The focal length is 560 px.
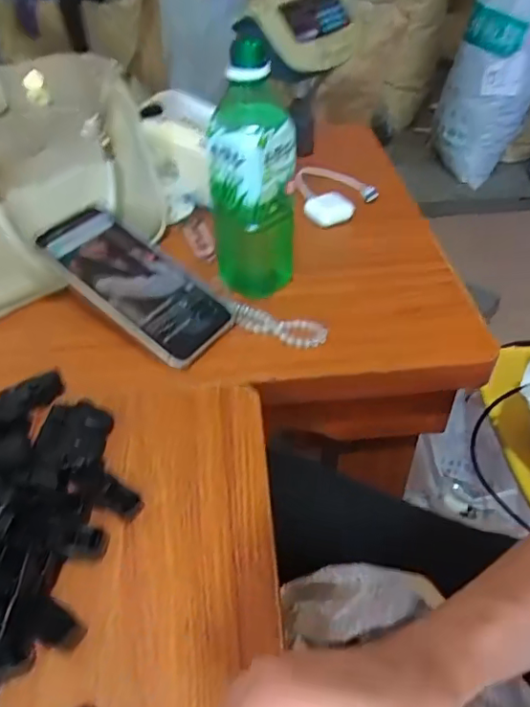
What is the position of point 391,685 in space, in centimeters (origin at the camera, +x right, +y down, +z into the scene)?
(4.6, 12.0, 20.1)

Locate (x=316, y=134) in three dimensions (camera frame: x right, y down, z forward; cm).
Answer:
(6.7, -28.4, 72.4)

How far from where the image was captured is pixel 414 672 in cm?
20.8

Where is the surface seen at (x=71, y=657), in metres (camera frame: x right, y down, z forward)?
(-0.102, 0.160, 0.292)

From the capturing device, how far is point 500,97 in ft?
5.482

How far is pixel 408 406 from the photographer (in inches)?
19.45

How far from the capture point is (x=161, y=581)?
1.060 feet

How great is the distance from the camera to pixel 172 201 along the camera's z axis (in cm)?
60.6

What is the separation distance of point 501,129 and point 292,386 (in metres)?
1.672

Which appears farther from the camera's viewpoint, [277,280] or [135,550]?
[277,280]

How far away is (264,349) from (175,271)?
105mm

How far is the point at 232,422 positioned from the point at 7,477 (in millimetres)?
150

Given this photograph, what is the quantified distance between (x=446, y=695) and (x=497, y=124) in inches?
73.31

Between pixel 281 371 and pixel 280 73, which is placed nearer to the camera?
pixel 281 371

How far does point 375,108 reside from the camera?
5.653 feet

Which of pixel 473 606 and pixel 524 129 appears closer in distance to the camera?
pixel 473 606

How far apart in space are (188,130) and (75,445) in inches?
15.18

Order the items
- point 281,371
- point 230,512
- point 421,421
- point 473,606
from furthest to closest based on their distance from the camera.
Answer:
point 421,421, point 281,371, point 230,512, point 473,606

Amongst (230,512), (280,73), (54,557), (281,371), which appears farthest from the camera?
(280,73)

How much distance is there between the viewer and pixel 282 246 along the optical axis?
50.0 centimetres

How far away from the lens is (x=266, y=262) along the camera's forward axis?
50.9cm

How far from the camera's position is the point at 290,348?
1.518 feet

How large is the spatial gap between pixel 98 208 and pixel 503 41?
5.021 feet
